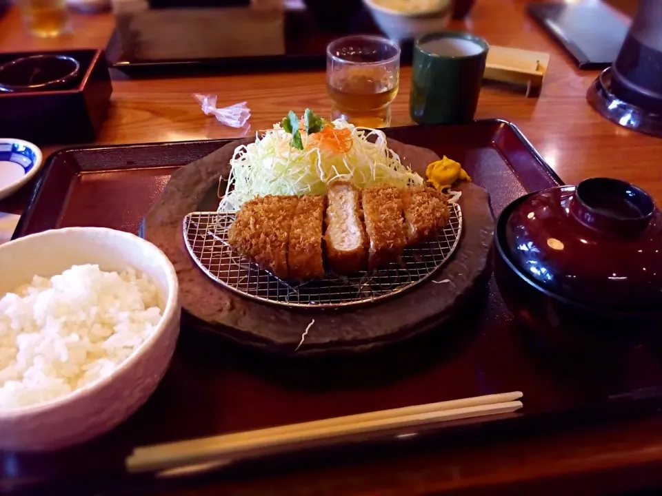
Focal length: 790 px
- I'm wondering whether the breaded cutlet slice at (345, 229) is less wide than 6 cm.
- Yes.
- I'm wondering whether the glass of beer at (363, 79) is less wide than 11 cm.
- Yes.
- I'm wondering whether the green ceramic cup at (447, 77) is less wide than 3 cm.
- No.
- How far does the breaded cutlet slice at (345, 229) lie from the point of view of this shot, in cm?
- It's about 56.0 cm away.
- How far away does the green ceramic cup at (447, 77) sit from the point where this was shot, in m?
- Somewhere near 0.697 m.
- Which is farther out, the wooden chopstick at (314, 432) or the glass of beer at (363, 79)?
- The glass of beer is more distant.
